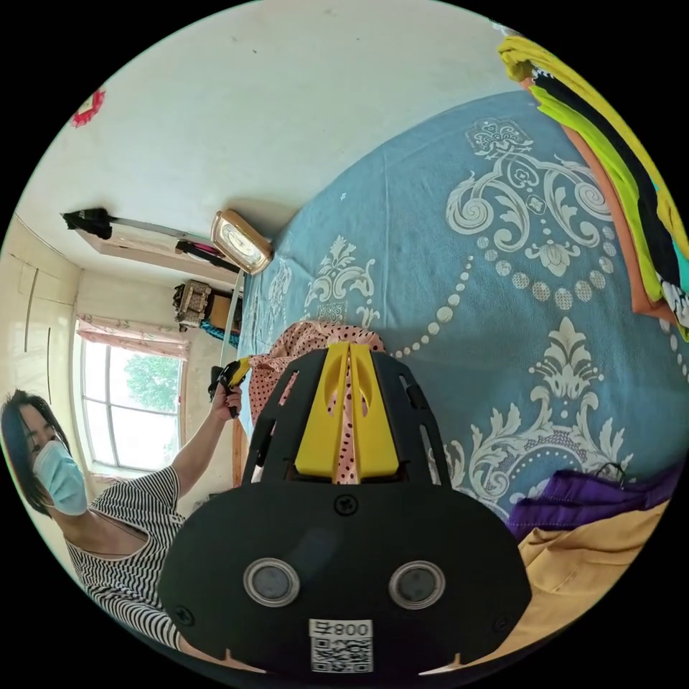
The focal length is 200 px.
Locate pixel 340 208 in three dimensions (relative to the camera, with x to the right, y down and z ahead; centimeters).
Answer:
(-2.2, -44.3, 53.9)

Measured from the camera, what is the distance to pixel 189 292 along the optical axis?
2.267 metres

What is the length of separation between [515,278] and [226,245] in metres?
1.584

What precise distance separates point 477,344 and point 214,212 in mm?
1411

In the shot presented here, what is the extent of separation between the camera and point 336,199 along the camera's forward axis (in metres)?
0.568

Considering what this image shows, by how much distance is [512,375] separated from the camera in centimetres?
18.3

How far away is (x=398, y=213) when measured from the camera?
1.172ft

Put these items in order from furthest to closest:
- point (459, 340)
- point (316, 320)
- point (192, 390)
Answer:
point (192, 390) → point (316, 320) → point (459, 340)

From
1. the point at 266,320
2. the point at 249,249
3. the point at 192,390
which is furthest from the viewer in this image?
the point at 192,390

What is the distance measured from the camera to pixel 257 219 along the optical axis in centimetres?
94.8

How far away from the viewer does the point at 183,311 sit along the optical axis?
2228 millimetres

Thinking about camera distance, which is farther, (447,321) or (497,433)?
(447,321)

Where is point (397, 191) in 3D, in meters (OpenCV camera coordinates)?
(0.112, -0.356, 0.363)

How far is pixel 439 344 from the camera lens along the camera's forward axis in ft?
0.878

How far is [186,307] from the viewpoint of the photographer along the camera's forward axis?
88.43 inches

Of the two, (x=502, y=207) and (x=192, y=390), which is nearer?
(x=502, y=207)

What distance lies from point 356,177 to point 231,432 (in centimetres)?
467.4

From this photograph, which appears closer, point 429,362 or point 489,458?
point 489,458

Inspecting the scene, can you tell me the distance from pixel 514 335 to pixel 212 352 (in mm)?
4293

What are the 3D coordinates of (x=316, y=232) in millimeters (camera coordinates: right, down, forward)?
(-114, -426, 649)

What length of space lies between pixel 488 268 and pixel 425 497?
0.284 m

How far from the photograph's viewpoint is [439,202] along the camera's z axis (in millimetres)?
283

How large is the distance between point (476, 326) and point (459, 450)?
0.160 metres
